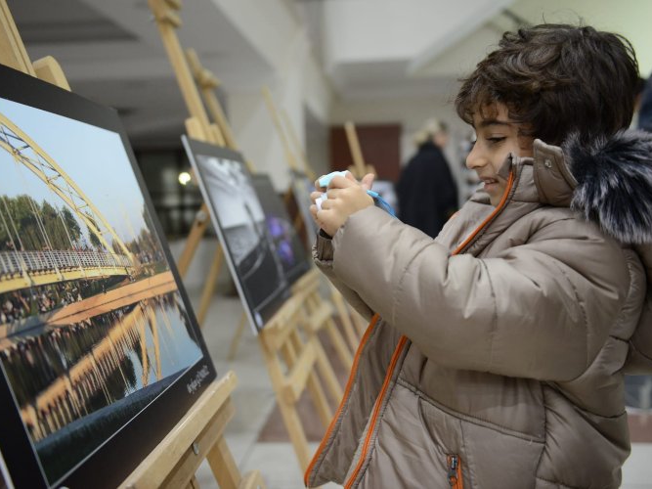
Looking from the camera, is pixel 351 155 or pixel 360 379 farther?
pixel 351 155

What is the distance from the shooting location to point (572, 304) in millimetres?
724

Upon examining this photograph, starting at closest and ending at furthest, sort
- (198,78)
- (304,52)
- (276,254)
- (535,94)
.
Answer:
(535,94)
(276,254)
(198,78)
(304,52)

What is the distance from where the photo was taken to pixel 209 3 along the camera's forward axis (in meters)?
3.00

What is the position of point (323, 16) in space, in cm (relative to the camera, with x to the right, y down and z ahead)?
(-3, -227, 573)

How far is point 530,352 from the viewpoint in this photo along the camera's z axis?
728 millimetres

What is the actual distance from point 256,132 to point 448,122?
5.18 meters

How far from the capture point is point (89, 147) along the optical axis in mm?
897

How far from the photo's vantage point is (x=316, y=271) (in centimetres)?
278

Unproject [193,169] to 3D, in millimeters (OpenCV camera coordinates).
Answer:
(-351, -198, 1510)

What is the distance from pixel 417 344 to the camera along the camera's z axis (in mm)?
749

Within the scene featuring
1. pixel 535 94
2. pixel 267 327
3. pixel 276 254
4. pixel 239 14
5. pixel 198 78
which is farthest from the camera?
pixel 239 14

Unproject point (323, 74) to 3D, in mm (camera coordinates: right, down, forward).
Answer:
(-41, -2264, 7677)

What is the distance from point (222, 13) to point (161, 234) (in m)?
2.45

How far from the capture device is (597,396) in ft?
2.66

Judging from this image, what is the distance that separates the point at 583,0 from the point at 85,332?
268cm

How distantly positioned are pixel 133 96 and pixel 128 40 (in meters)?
1.01

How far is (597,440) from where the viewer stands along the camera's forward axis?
815 millimetres

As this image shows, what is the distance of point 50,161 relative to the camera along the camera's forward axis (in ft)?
2.54

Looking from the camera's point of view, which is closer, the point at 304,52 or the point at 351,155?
the point at 304,52

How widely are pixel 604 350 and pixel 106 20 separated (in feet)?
10.3

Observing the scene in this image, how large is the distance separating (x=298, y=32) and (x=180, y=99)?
190 cm
